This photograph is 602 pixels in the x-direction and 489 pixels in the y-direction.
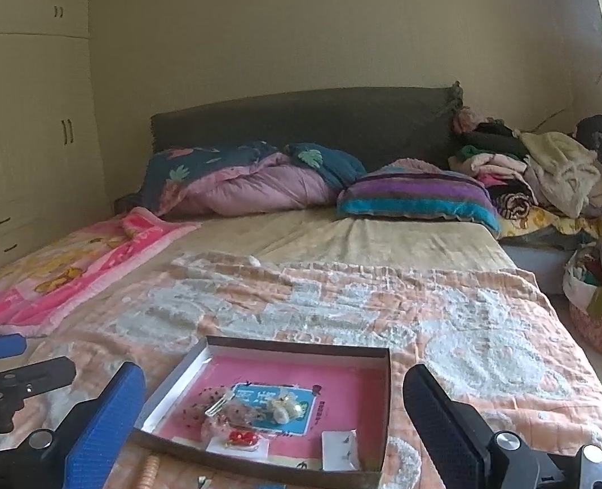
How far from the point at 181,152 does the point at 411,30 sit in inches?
66.56

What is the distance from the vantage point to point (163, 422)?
396 mm

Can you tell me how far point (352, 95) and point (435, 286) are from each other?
1.719 meters

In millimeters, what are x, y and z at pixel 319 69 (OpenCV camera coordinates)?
(146, -1203, 2160)

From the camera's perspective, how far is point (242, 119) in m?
2.213

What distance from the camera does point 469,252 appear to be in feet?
3.028

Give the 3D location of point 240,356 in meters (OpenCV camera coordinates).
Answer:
(-0.097, 0.182, 0.536)

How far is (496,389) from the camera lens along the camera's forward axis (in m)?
0.408

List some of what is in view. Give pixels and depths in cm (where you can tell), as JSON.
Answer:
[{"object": "quilt", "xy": [266, 181], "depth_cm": 148.3}, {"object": "pink floor", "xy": [355, 373], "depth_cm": 48.1}, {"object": "orange spiral tie", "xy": [146, 480]}]

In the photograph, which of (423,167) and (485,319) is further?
(423,167)

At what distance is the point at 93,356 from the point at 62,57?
2900mm

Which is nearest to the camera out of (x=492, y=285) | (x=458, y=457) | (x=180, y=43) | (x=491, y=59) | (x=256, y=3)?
(x=458, y=457)

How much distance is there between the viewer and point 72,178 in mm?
2408

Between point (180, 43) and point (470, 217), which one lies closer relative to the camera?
point (470, 217)

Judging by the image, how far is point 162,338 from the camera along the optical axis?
599 millimetres

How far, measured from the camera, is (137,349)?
55.6cm

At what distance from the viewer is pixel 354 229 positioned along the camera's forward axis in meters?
1.194

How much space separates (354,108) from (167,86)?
147.5cm
